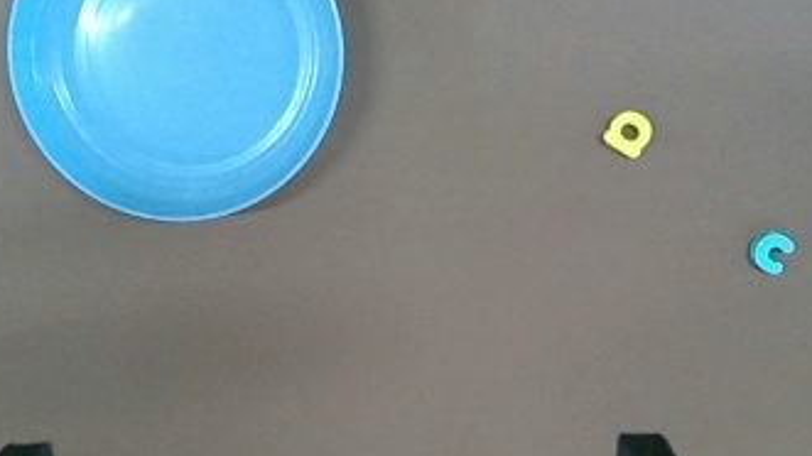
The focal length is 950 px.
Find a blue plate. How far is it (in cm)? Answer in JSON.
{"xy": [172, 55], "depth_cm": 57.5}
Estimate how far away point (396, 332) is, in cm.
59.0
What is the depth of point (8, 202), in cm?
59.2
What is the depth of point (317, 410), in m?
0.597
